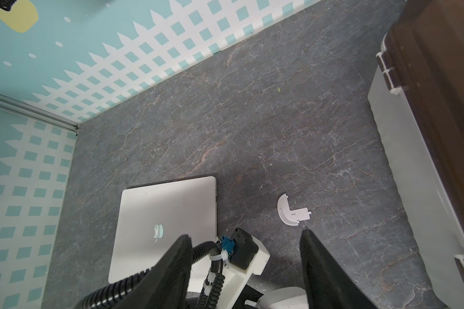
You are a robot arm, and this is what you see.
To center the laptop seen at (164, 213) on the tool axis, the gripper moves 19.6 cm left and 24.0 cm down.
